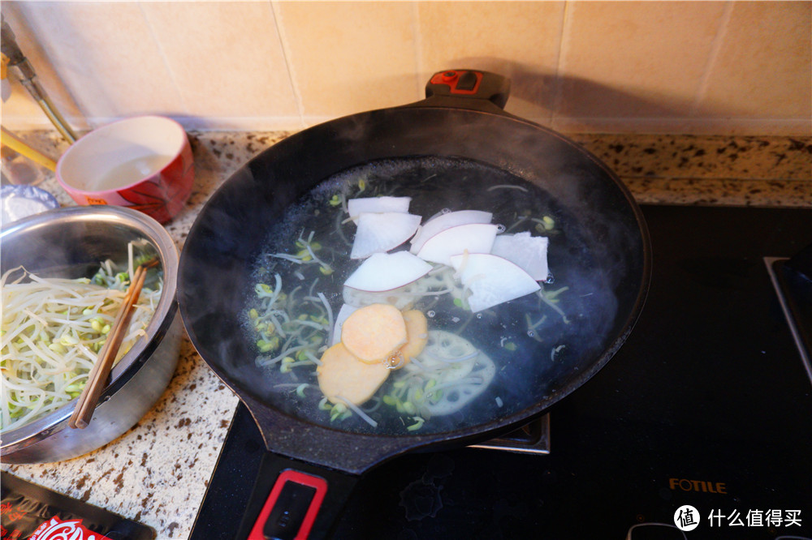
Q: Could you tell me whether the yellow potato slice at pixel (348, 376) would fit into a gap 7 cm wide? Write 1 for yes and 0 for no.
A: 1
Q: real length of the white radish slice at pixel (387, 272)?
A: Somewhere around 6.4 cm.
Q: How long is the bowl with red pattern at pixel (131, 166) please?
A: It measures roughly 12.1 cm.
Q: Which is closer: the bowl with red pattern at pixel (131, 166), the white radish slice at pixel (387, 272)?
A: The white radish slice, it seems.
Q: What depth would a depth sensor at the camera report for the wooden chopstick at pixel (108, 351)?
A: About 35.8 cm.
